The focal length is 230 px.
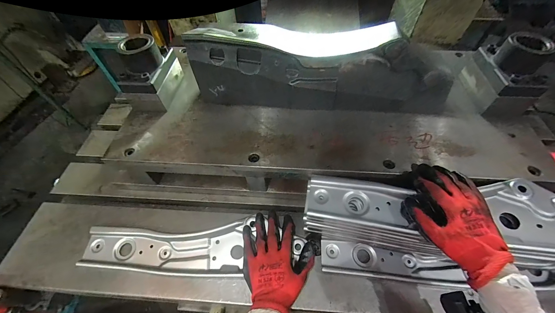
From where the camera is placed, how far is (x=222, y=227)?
0.48m

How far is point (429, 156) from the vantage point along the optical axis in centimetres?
43.1

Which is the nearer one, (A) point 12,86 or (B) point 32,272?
(B) point 32,272

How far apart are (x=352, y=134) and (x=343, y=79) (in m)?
0.11

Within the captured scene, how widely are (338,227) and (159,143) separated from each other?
0.38 m

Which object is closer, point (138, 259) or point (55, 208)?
point (138, 259)

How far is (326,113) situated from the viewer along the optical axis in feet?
1.60

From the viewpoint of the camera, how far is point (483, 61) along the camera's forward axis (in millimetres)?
481

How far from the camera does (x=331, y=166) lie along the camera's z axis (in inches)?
16.86

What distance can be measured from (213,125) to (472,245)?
463mm

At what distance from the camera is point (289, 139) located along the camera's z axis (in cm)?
46.2

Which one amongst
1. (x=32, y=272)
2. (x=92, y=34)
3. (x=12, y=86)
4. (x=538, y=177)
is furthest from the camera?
(x=12, y=86)

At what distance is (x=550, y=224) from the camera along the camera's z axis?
0.36 meters

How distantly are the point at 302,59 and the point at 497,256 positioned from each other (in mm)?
403

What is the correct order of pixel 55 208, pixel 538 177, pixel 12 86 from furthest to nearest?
1. pixel 12 86
2. pixel 55 208
3. pixel 538 177

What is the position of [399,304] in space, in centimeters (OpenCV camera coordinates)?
(21.4, 25.7, 40.8)

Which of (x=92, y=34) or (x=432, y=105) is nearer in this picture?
(x=432, y=105)

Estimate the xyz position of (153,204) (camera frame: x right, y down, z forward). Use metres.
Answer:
(-0.308, 0.119, 0.579)

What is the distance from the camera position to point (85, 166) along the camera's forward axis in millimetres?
591

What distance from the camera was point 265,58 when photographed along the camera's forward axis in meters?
0.43

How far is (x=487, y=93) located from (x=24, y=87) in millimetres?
3033

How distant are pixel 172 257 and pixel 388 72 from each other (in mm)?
546

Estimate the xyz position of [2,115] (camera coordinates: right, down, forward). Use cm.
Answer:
(-226.6, -33.9, 192.5)
